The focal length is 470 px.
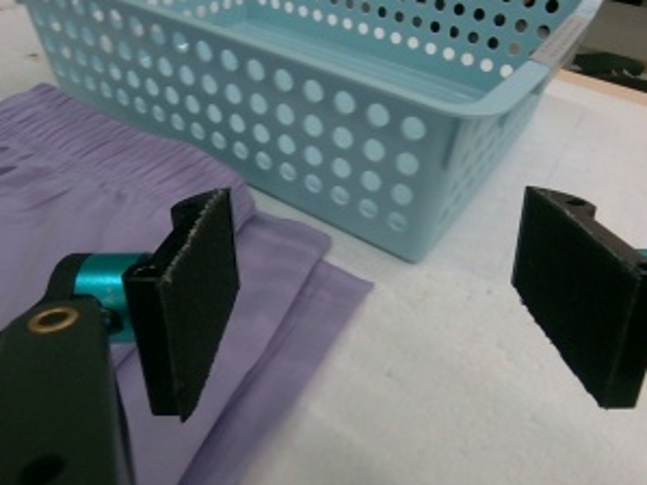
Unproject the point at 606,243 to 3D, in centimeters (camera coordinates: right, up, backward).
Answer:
(4.9, 0.0, -7.9)

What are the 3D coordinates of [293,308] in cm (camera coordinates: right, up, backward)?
(-1.2, -2.7, -19.5)

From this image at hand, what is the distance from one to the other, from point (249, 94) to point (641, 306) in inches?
7.00

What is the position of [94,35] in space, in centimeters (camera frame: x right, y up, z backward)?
(-12.1, 10.9, -25.2)

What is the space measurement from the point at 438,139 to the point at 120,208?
0.403 feet

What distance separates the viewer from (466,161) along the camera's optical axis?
19.1 cm

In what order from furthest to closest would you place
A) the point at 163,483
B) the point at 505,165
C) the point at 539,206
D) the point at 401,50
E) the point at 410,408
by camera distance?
the point at 401,50
the point at 505,165
the point at 410,408
the point at 163,483
the point at 539,206

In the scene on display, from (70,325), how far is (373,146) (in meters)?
0.139

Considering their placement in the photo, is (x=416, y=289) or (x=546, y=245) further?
(x=416, y=289)

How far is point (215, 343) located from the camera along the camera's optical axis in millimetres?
96

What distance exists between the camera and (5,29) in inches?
15.59

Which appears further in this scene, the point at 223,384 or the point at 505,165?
the point at 505,165

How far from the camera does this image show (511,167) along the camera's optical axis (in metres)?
0.280

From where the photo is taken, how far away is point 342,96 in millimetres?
180

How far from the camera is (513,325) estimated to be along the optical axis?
0.630ft

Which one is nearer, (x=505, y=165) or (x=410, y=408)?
(x=410, y=408)

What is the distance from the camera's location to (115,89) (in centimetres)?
27.2

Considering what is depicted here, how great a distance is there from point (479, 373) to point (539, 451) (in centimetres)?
3.3

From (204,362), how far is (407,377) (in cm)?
10.3

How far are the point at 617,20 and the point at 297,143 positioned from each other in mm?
1699

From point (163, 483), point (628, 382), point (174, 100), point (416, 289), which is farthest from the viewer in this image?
point (174, 100)

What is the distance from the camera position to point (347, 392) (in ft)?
0.551

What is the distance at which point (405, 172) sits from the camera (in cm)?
18.5
